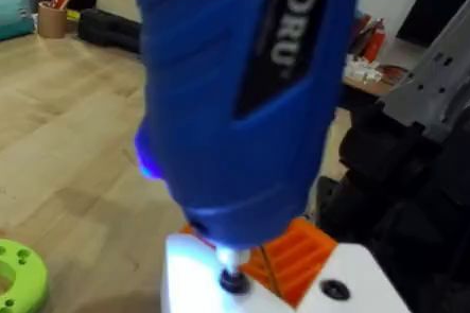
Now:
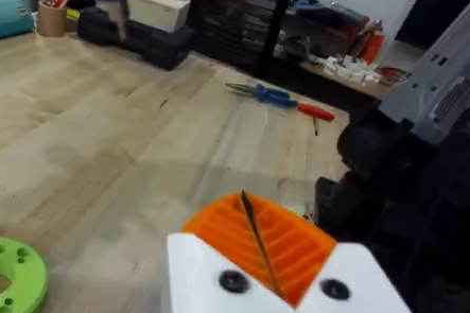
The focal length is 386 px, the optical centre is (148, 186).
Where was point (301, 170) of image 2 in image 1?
hidden
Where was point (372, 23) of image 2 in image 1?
[374, 22]
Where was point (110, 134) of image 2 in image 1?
[111, 134]
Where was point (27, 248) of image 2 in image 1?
[27, 250]
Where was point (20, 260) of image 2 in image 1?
[21, 261]
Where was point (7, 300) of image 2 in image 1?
[8, 302]
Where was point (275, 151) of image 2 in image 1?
hidden
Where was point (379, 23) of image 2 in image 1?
[380, 22]
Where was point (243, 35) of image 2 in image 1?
hidden
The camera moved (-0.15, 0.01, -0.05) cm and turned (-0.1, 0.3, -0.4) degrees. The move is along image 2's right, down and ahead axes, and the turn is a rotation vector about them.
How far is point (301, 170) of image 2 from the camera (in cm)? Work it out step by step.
Match in image 1: hidden, so can't triangulate
Depth by eye: about 61.0 cm
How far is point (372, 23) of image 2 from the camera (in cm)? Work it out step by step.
Match in image 1: (374, 22)
Lens distortion: small
Without the rotation = (374, 22) rotated by (0.1, -0.3, 0.4) degrees = (373, 23)
Parallax in x = 373 - 372 = 1 px, too small to triangulate
Depth by eye: about 193.0 cm
